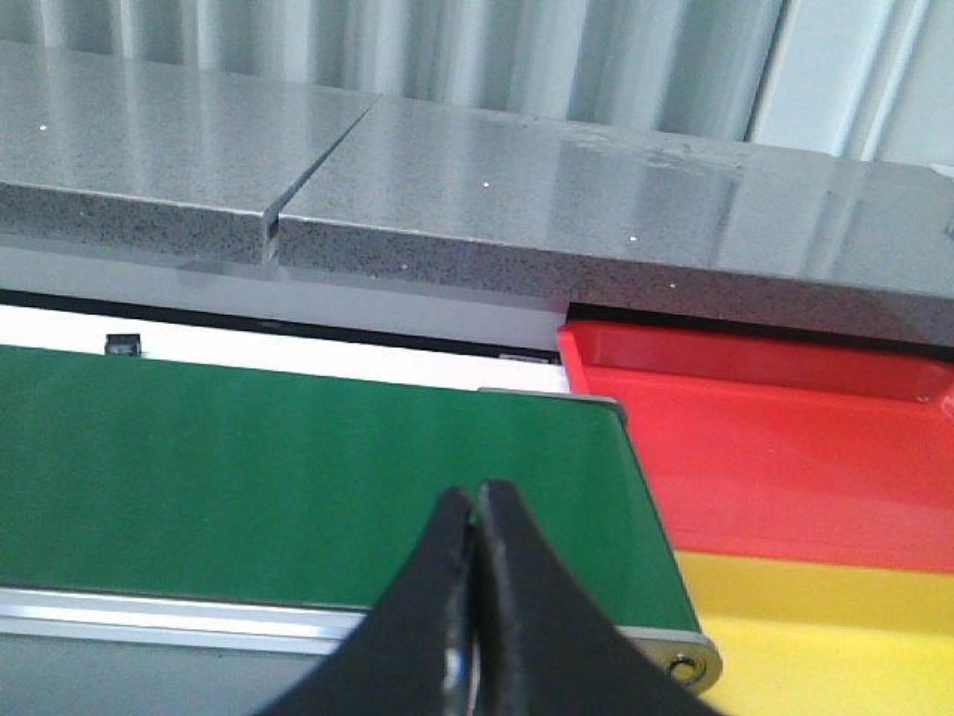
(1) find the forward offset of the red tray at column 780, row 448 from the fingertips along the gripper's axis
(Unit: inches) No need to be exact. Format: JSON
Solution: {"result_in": 13}
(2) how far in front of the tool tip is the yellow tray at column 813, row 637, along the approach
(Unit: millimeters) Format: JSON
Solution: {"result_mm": 178}
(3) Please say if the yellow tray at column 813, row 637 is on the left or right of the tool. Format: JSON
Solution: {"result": "right"}
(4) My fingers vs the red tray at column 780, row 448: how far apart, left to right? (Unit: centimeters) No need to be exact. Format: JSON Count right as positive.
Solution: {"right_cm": 20}
